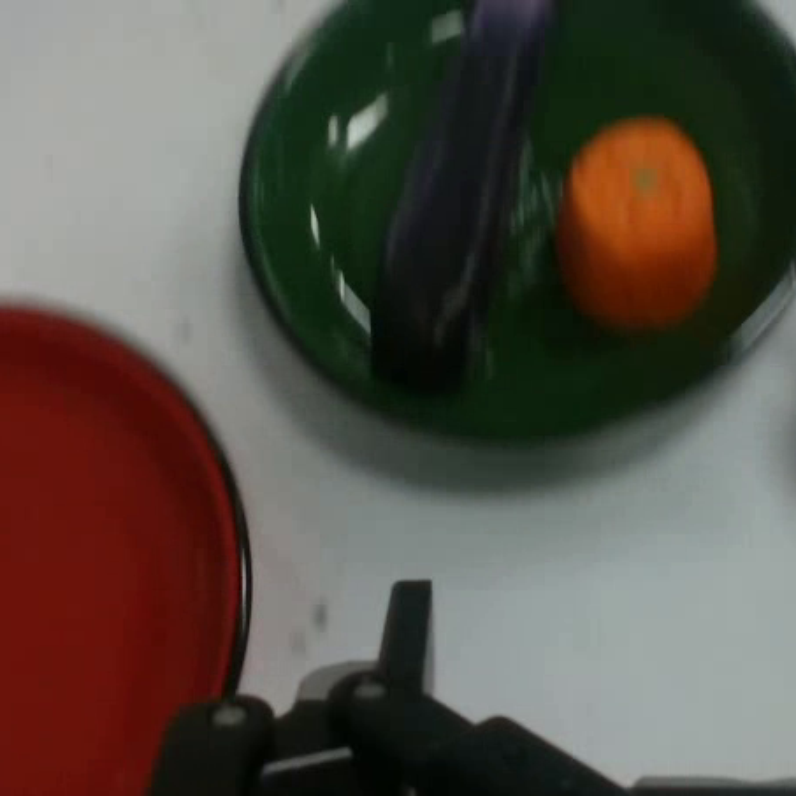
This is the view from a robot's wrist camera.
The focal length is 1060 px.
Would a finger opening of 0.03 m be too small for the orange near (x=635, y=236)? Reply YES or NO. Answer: YES
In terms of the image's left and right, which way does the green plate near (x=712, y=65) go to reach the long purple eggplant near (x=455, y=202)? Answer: left
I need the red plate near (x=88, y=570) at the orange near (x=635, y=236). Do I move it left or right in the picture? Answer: right
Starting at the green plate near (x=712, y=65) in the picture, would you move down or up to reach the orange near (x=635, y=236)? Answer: down
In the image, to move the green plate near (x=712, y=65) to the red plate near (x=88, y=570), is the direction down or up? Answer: down
